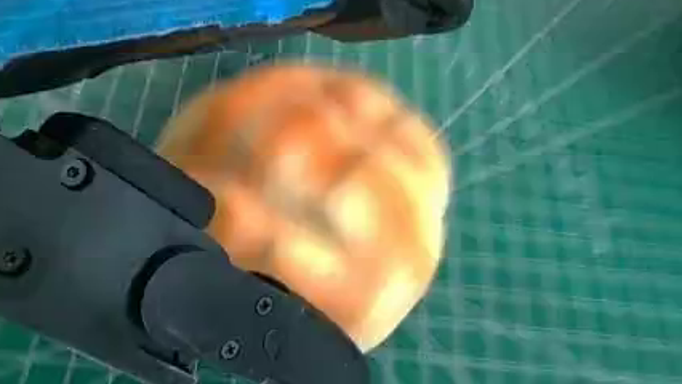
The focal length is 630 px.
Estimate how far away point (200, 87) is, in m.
0.19
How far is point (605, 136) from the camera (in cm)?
20.6
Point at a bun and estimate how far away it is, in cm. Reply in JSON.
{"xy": [319, 191], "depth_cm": 12.5}
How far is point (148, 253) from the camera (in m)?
0.08
